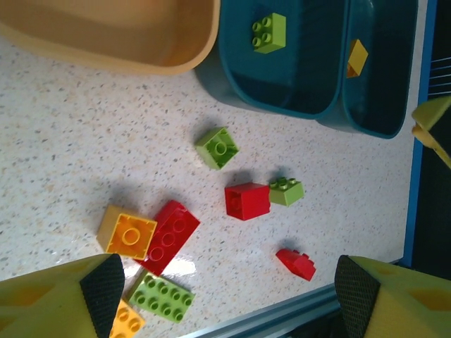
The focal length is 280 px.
Q1. Work out how far the gripper fingertips are from the light orange plastic tray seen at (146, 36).
A. 23 centimetres B. 45 centimetres C. 91 centimetres D. 183 centimetres
A1. A

Q2. Should the jaws be shifted right to match up with the yellow lego seen at (125, 232)?
A. No B. Yes
A2. A

Q3. Euclidean distance, fingertips → the lime green studded plastic brick seen at (270, 29)?
A. 57 centimetres B. 27 centimetres C. 248 centimetres D. 119 centimetres
A3. B

Q4. What's the approach distance from the fingertips to the yellow lego seen at (125, 232)?
A. 18 centimetres B. 10 centimetres
A4. B

